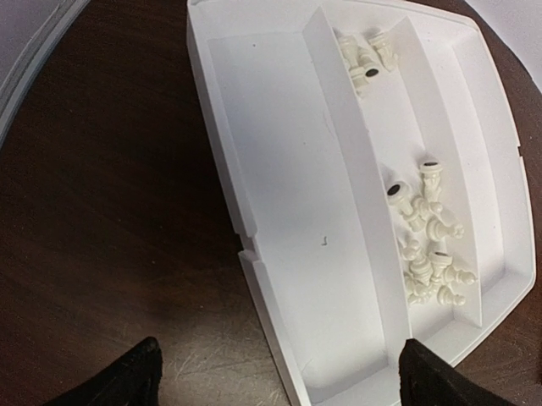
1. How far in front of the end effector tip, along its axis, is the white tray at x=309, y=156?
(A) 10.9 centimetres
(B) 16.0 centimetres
(A)
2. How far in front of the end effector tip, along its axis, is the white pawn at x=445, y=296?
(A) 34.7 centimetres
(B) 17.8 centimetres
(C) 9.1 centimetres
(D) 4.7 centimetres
(C)
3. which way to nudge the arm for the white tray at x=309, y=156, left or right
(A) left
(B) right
(B)
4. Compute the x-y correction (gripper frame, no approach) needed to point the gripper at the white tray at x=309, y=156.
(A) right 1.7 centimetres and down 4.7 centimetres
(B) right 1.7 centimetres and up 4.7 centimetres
(B)
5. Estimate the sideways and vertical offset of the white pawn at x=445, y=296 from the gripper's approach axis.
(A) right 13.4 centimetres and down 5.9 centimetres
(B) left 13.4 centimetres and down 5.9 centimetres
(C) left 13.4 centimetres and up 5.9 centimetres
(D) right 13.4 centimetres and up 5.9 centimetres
(A)
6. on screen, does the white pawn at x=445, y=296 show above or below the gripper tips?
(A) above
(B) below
(A)
